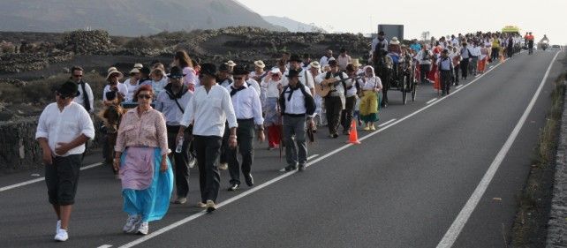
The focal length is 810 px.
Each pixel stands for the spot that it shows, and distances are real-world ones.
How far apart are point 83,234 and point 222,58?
45.9 metres

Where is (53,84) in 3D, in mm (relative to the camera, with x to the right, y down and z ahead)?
(-11274, -1948, 39938)

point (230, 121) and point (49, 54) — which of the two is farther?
point (49, 54)

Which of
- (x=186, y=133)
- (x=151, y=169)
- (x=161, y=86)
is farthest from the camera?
(x=161, y=86)

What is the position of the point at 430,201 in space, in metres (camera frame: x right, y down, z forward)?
(2.12, 1.12, 11.74)

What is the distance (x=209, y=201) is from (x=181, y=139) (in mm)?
933

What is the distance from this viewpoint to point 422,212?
11.0 m

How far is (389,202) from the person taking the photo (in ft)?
38.3

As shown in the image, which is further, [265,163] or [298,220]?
[265,163]

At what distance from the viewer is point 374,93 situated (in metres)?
20.9

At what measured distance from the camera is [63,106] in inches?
371

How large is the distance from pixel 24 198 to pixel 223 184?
10.2ft

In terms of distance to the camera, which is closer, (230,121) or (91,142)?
(230,121)

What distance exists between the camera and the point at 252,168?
586 inches

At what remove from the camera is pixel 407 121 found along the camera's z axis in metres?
23.2

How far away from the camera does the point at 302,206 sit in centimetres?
1134

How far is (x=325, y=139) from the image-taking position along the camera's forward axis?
1916cm

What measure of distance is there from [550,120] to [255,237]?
1317cm

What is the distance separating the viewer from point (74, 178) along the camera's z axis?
9398mm

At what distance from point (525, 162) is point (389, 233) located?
21.8 feet

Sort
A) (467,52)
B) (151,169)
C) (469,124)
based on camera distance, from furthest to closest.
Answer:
(467,52), (469,124), (151,169)

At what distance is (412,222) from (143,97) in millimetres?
3722

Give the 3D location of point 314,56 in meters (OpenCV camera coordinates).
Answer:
(2.14, -4.58, 55.59)
